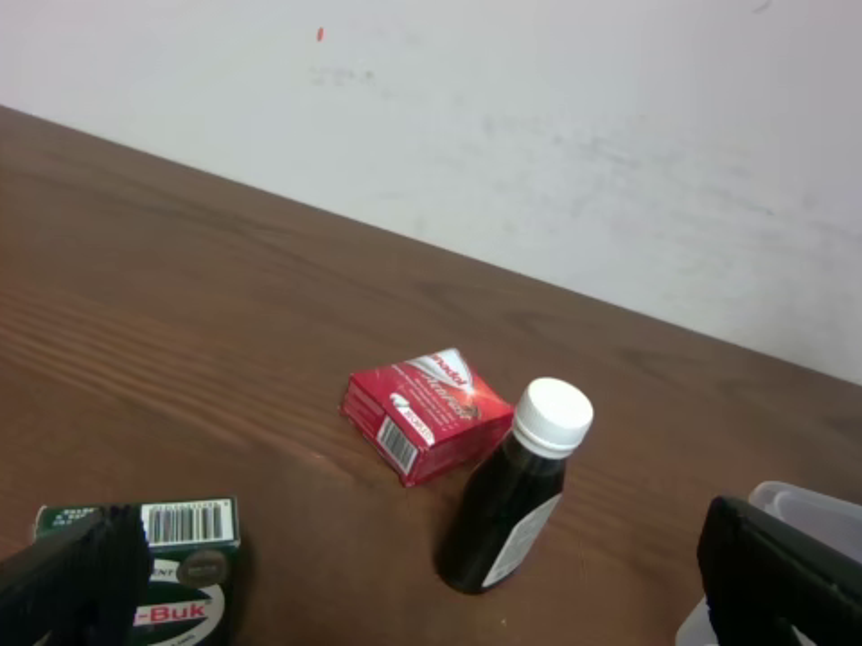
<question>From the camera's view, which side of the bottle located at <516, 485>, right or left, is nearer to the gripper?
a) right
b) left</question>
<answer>b</answer>
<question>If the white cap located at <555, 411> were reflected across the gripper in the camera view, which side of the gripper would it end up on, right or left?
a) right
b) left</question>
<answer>b</answer>
